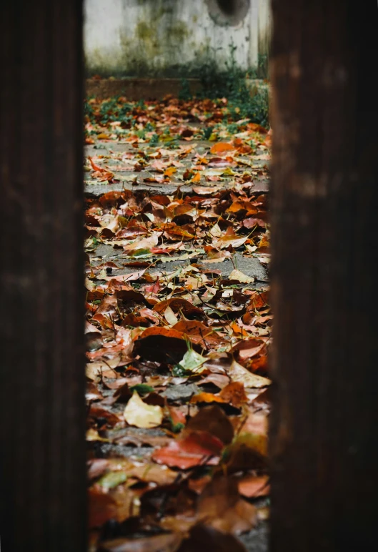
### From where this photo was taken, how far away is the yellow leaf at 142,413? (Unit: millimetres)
about 1181 mm

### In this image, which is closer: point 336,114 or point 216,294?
point 336,114

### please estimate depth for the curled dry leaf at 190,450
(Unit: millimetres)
about 1124 mm

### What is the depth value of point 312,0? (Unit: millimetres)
about 991 mm

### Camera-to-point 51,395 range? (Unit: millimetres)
about 1012 mm

